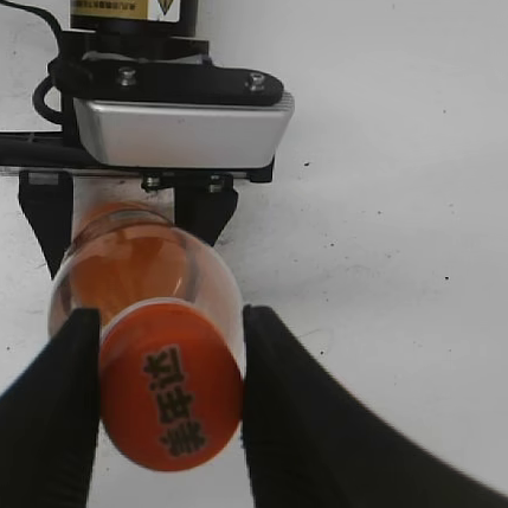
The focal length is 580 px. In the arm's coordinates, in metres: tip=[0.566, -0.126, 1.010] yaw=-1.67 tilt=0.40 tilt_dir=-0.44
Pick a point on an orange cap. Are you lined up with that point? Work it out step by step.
Orange cap: pixel (171, 383)
Where the gripper would land: (173, 358)
Error right in the image ~ -0.003 m
Error up in the image ~ 0.002 m
Image right, in the arm's axes = (cos(yaw), sin(yaw)) = (cos(-1.67), sin(-1.67)) = (-0.099, -0.995)
Image up, in the arm's axes = (-sin(yaw), cos(yaw)) = (0.995, -0.099)
Move = error right * image right + error up * image up = -0.003 * (-0.099, -0.995) + 0.002 * (0.995, -0.099) = (0.002, 0.003) m
Goal = tip + move = (0.566, -0.126) + (0.002, 0.003) = (0.568, -0.123) m
Distance to move = sqrt(0.002**2 + 0.003**2) = 0.004 m
Lined up (within 0.02 m)? 0.004 < 0.02, so yes
